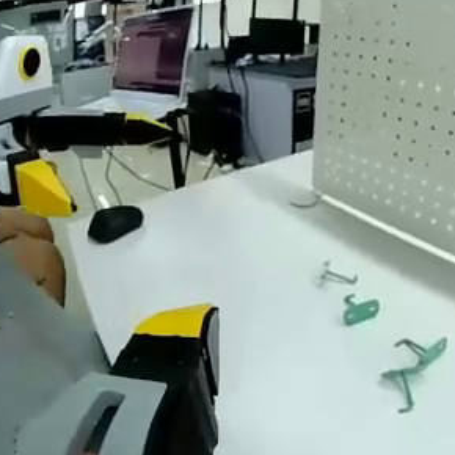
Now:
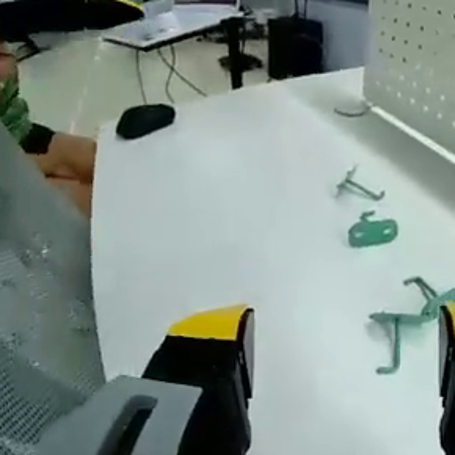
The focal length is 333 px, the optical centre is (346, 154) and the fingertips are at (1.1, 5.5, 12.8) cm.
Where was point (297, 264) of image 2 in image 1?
[305, 347]
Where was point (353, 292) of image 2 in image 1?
[359, 360]
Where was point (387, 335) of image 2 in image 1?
[397, 386]
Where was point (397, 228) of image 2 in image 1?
[379, 304]
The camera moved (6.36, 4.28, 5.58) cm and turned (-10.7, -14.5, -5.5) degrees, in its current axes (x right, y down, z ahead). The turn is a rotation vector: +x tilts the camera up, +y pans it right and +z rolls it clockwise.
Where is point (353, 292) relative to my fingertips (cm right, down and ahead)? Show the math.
In image 1: (359, 360)
Lens distortion: noticeable, but triangulation still works here
With the camera's turn undone = (359, 360) rotated by (10.7, 14.5, 5.5) degrees = (425, 291)
Shift in x = 425 − 353 = 72 px
Pixels from centre = 425 − 346 = 79 px
Depth = (focal length × move right − pixels from centre × move ahead) / shift = (333 × 6.36 − 79 × 5.58) / 72 = (2117.88 − 440.82) / 72 = 1677.06 / 72 = 23.3 cm
Right of the camera ≈ 0.6 cm
Down from the camera ≈ 10.3 cm
Offset = (right, down, depth) − fingertips = (0.6, 10.3, 23.3) − (1.1, 5.5, 12.8) = (-0.5, 4.8, 10.5) cm
Is that point where the fingertips would close? no
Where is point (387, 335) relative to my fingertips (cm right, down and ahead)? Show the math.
In image 1: (397, 386)
Lens distortion: noticeable, but triangulation still works here
With the camera's turn undone = (397, 386) rotated by (10.7, 14.5, 5.5) degrees = (459, 321)
Shift in x = 459 − 387 = 72 px
Pixels from centre = 459 − 346 = 113 px
Depth = (focal length × move right − pixels from centre × move ahead) / shift = (333 × 6.36 − 113 × 5.58) / 72 = (2117.88 − 630.54) / 72 = 1487.34 / 72 = 20.7 cm
Right of the camera ≈ 2.9 cm
Down from the camera ≈ 12.7 cm
Offset = (right, down, depth) − fingertips = (2.9, 12.7, 20.7) − (1.1, 5.5, 12.8) = (1.8, 7.2, 7.9) cm
Is that point where the fingertips would close? no
